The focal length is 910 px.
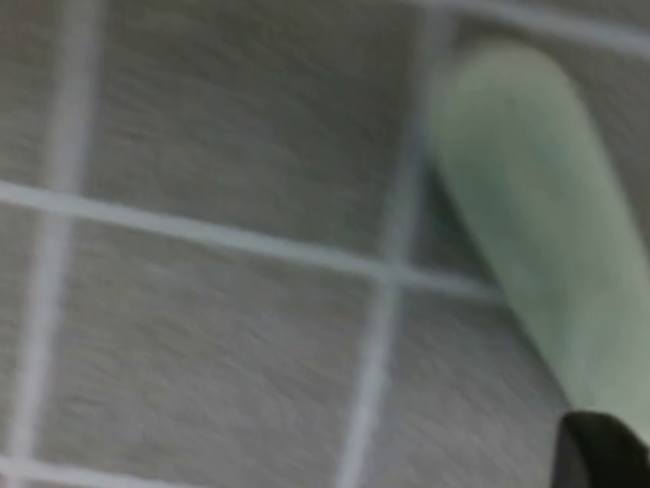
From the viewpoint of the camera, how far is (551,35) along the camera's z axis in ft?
0.488

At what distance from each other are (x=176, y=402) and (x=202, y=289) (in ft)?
0.062

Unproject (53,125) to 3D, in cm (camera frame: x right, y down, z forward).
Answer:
(-4.1, -1.8, 13.8)

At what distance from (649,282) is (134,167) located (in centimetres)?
8.4

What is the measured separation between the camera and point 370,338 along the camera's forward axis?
5.90 inches

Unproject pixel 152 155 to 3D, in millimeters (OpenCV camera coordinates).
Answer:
(-27, -14, 141)

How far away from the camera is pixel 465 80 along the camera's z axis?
0.146 meters

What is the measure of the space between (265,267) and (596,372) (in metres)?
0.055

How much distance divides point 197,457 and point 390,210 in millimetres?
51

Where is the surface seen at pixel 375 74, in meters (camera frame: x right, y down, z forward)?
(0.008, -0.027, 0.145)

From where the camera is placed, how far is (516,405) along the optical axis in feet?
0.509

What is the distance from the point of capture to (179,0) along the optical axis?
0.139 metres

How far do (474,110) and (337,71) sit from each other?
2.2cm

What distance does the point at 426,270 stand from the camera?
0.492 feet

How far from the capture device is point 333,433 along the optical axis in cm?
15.1

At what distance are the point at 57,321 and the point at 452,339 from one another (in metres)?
0.064

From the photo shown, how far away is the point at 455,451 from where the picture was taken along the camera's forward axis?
6.07 inches

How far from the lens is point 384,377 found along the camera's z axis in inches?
5.94
